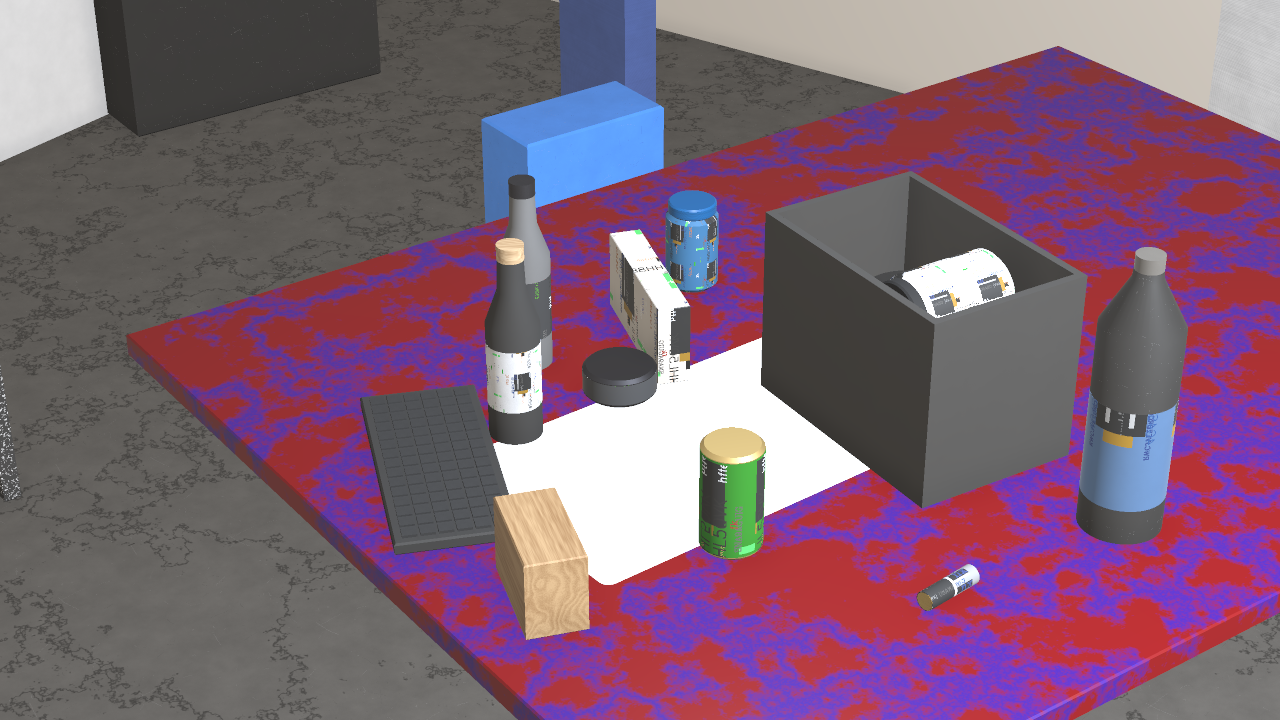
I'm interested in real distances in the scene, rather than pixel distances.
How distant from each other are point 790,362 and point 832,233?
6.02 inches

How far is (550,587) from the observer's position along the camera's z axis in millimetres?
2189

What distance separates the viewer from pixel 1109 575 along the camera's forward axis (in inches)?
90.73

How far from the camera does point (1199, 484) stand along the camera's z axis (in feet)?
8.04

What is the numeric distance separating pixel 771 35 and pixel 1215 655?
96.36 inches

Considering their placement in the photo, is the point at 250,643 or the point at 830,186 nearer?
the point at 830,186

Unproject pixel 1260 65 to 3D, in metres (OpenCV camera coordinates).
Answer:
(1.008, -0.479, 3.740)

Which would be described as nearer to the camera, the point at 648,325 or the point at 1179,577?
the point at 1179,577

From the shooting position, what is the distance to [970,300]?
7.889 ft

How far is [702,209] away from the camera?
277.1 cm

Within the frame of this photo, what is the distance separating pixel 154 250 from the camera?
470.3 centimetres

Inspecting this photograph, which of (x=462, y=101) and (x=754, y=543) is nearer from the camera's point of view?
(x=754, y=543)

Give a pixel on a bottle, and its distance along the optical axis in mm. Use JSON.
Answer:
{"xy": [513, 352], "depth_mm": 2463}

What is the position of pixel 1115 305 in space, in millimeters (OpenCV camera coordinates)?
(466, -53, 2257)

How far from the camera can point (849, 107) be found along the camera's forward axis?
5325 mm

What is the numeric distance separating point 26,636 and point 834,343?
1656 mm

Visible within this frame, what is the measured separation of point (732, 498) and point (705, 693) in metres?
0.23

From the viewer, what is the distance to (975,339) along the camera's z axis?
234.2cm

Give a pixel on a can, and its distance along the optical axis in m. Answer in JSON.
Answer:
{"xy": [619, 377], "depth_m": 2.578}
